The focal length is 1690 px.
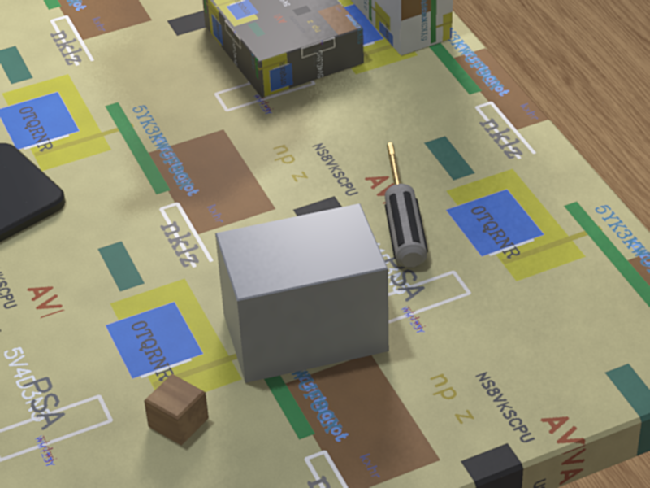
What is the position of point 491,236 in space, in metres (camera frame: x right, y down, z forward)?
(0.091, -0.004, 0.923)

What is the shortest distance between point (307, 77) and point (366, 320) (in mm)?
230

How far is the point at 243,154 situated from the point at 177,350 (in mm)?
156

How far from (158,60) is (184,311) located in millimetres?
219

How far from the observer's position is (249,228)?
2.774 feet

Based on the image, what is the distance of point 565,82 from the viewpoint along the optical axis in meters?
2.302

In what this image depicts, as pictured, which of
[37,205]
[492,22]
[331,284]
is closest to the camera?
[331,284]

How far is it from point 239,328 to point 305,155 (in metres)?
0.180

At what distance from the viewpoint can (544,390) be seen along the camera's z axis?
0.840m

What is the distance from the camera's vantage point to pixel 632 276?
89.7cm

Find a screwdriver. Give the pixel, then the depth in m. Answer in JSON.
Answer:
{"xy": [404, 220], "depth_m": 0.909}

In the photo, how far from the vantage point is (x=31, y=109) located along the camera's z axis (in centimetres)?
101.7

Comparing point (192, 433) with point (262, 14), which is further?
point (262, 14)

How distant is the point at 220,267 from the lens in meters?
0.853

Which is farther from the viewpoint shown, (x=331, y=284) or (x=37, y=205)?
(x=37, y=205)

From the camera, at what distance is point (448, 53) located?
104.3 centimetres

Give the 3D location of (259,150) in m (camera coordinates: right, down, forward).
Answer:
(-0.038, -0.054, 0.982)

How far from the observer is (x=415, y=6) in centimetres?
102.2
